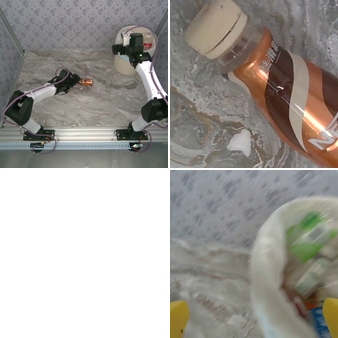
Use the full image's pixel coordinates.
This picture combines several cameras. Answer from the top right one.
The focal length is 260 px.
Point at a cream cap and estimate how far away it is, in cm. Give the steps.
Position in the image: (217, 26)
Edge pixels: (196, 50), (236, 4)
Apparent size = sqrt((236 - 196)^2 + (50 - 4)^2) = 61 px
Actual size ≈ 3.1 cm
Distance = focal length * actual size / apparent size = 260 * 3.1 / 61 = 13.2 cm
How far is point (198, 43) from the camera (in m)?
0.127
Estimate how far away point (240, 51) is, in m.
0.131
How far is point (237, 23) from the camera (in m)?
0.128
